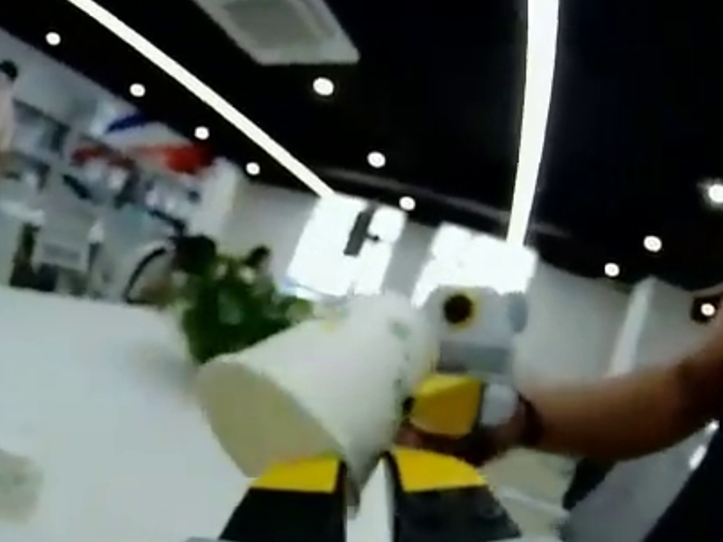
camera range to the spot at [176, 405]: 0.65 m.
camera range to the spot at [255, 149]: 6.27 m.
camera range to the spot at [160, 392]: 0.67 m.
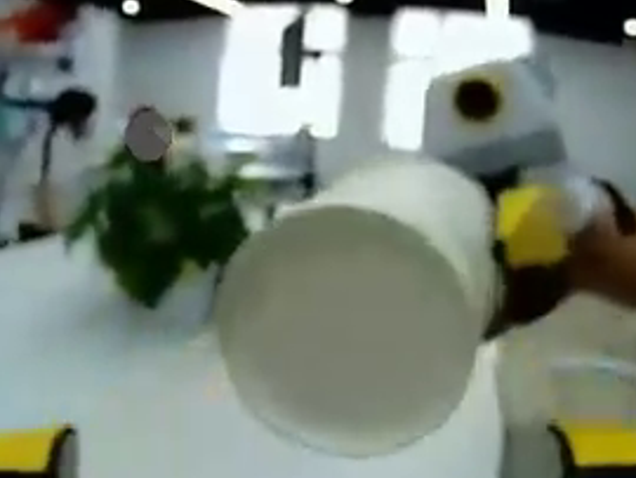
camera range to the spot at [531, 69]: 0.24 m.
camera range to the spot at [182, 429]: 0.58 m.
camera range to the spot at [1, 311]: 0.79 m.
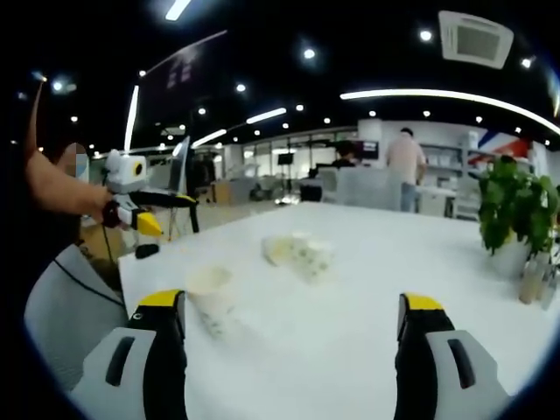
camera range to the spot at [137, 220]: 0.20 m.
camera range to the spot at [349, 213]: 0.96 m.
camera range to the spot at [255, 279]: 0.39 m.
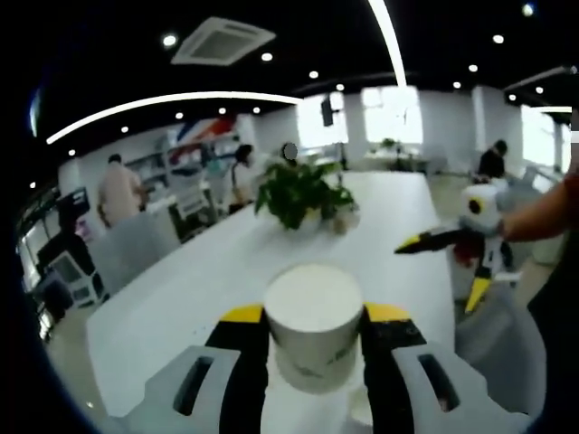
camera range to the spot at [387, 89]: 4.04 m.
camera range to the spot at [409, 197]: 1.07 m.
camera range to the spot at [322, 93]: 4.90 m.
